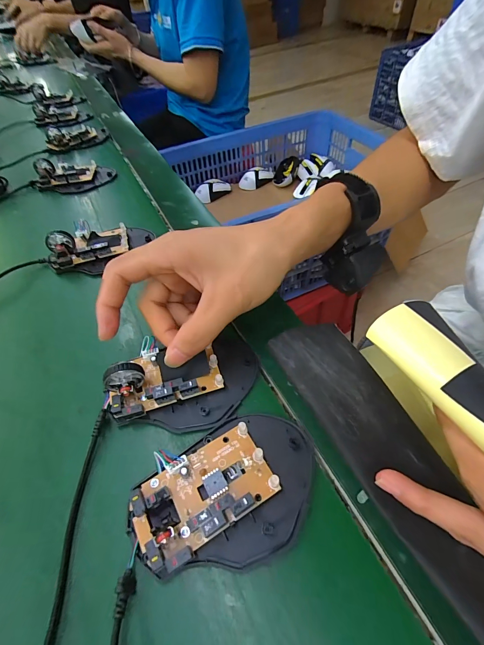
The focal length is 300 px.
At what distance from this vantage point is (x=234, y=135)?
0.86 metres

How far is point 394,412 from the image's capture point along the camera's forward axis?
0.677ft

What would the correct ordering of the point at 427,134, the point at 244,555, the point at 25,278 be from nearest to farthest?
the point at 244,555 < the point at 427,134 < the point at 25,278

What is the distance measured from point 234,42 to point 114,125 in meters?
0.51

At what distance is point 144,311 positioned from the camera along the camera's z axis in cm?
22.1

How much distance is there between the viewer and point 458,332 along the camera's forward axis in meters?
0.35

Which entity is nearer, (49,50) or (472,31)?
(472,31)

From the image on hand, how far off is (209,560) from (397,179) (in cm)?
35.5

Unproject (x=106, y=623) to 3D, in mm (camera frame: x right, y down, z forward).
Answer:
(-65, 144, 146)

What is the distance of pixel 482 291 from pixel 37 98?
2.986ft

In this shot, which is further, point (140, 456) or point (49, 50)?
point (49, 50)

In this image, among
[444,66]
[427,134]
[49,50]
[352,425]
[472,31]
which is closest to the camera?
[352,425]

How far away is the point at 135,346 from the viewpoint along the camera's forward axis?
24.5cm

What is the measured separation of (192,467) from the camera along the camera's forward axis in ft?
0.60

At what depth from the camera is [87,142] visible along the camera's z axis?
520 mm

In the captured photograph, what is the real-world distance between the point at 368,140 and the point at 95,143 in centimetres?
73.7

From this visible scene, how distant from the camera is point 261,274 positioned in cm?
20.0

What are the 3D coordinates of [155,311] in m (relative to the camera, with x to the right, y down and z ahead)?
(-0.063, -0.008, 0.222)

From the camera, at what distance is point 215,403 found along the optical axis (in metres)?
0.21

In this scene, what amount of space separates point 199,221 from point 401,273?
1.19m

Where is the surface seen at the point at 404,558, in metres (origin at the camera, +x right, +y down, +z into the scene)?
(0.082, 0.120, 0.155)

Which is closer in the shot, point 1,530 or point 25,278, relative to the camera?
point 1,530

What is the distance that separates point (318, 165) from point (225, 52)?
1.243 feet
